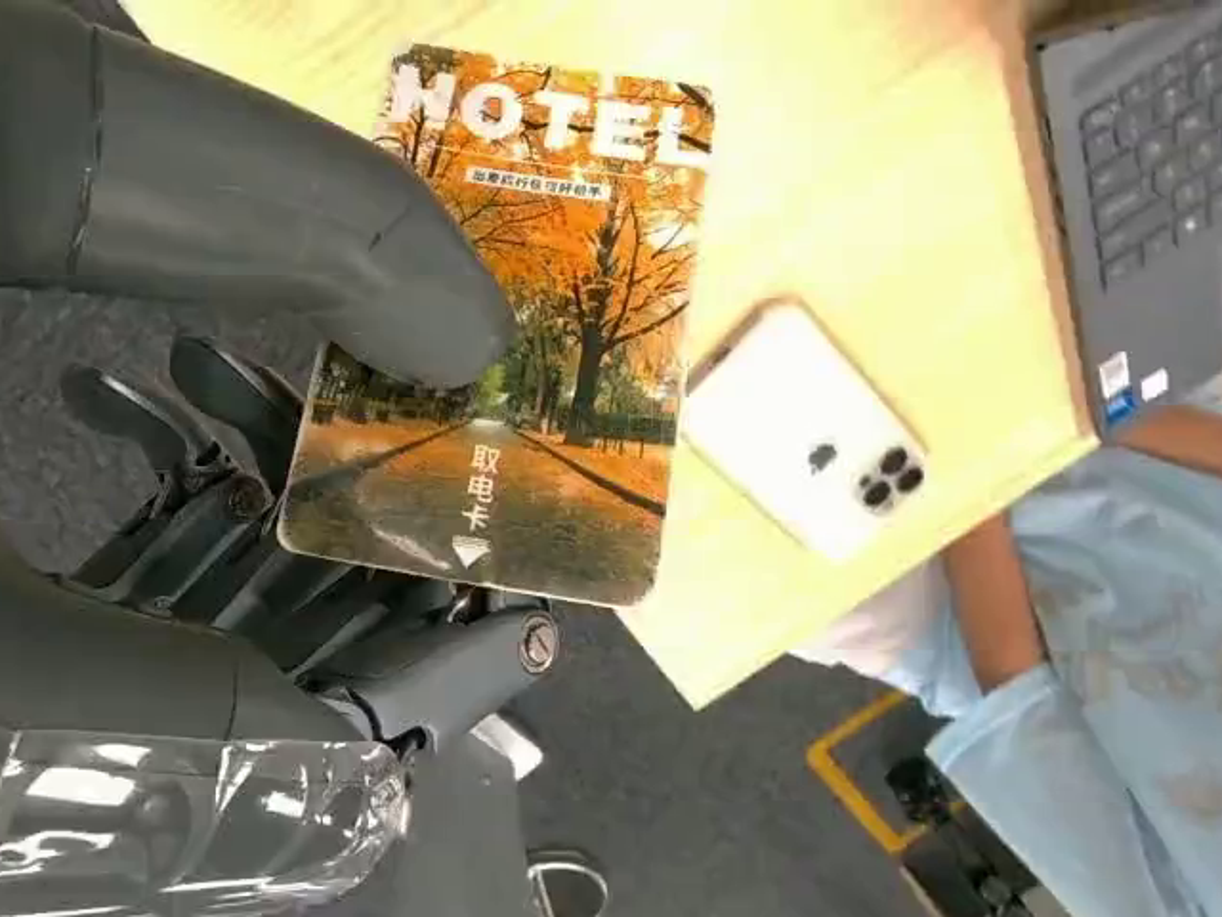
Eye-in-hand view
For the printed autumn-scene hotel key card to get to the white phone, it must be dragged across the image to the right.
toward the white phone, the camera-relative depth direction for the printed autumn-scene hotel key card: farther
